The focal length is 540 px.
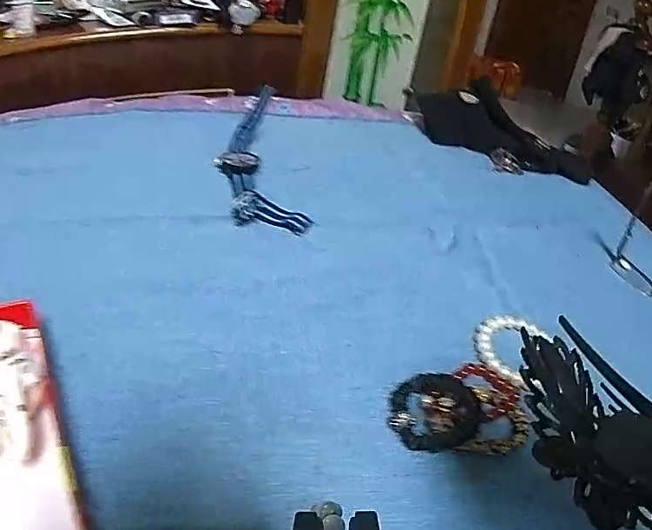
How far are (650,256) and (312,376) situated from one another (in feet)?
1.517

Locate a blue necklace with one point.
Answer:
(240, 162)

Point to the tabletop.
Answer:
[186,296]

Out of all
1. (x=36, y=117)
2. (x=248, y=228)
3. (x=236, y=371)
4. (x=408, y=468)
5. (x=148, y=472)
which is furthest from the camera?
(x=36, y=117)

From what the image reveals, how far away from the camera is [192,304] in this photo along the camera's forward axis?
13.78 inches

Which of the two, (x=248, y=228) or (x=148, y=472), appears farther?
(x=248, y=228)

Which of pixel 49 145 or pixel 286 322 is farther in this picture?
pixel 49 145

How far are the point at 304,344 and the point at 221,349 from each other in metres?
0.052

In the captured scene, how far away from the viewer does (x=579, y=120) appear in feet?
13.462

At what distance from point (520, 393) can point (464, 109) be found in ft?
1.571

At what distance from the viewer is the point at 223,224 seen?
43.9 centimetres

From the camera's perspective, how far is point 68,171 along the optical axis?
49.3 cm

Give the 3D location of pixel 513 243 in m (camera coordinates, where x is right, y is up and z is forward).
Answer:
(0.179, 0.026, 0.496)

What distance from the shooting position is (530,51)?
4.336 meters

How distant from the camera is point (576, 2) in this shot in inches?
161.26

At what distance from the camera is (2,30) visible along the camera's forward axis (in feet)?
2.270

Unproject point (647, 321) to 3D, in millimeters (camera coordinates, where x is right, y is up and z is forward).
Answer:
(299, -38, 433)

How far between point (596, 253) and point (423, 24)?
66.6 centimetres

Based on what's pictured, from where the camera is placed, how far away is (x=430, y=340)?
0.358 meters
